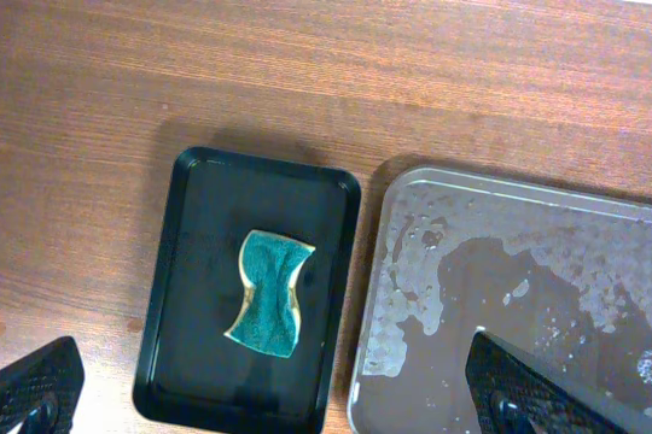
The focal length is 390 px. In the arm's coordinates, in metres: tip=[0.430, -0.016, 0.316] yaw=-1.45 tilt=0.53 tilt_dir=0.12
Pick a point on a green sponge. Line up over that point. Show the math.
Green sponge: pixel (273, 293)
Spot straight below the gripper: (277, 274)
Offset right in the picture ≈ -0.003 m
Offset up in the picture ≈ -0.019 m
Picture right, in the arm's axes = (cos(yaw), sin(yaw)) = (cos(-1.45), sin(-1.45)) = (0.121, -0.993)
Picture up, in the arm's axes = (-sin(yaw), cos(yaw)) = (0.993, 0.121)
Move = offset right · picture right + offset up · picture up = -0.003 · (0.121, -0.993) + (-0.019) · (0.993, 0.121) = (-0.019, 0.001) m
Goal = tip + move = (0.430, -0.016) + (-0.019, 0.001) = (0.411, -0.015) m
Distance to move = √((-0.019)² + 0.001²) = 0.019 m
Lined up already (within 0.02 m)? 0.019 < 0.02, so yes
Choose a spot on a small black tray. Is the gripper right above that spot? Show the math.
Small black tray: pixel (193, 242)
Spot straight below the gripper: (277, 274)
Offset right in the picture ≈ -0.090 m
Offset up in the picture ≈ 0.031 m
Picture right, in the arm's axes = (cos(yaw), sin(yaw)) = (cos(-1.45), sin(-1.45)) = (0.121, -0.993)
Picture up, in the arm's axes = (-sin(yaw), cos(yaw)) = (0.993, 0.121)
Move = offset right · picture right + offset up · picture up = -0.090 · (0.121, -0.993) + 0.031 · (0.993, 0.121) = (0.020, 0.093) m
Goal = tip + move = (0.430, -0.016) + (0.020, 0.093) = (0.450, 0.077) m
Distance to move = √(0.020² + 0.093²) = 0.095 m
Lined up (within 0.02 m)? 0.095 ≥ 0.02, so no
